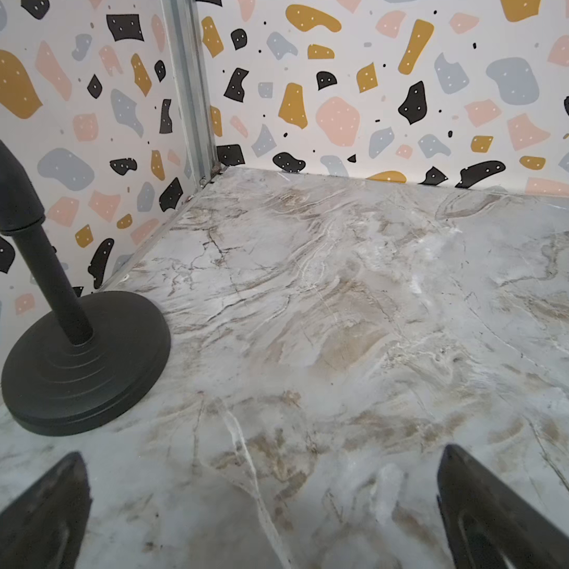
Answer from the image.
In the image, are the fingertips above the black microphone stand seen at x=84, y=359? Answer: No.
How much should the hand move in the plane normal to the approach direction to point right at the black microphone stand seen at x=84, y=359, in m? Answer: To center the black microphone stand seen at x=84, y=359 on the tool axis, the gripper moves 0.125 m left and 0.079 m down.
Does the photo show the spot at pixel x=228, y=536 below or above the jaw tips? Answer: The spot at pixel x=228, y=536 appears below the jaw tips in the photo.
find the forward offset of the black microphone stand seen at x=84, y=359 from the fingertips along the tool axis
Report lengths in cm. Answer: 13.4 cm or so.
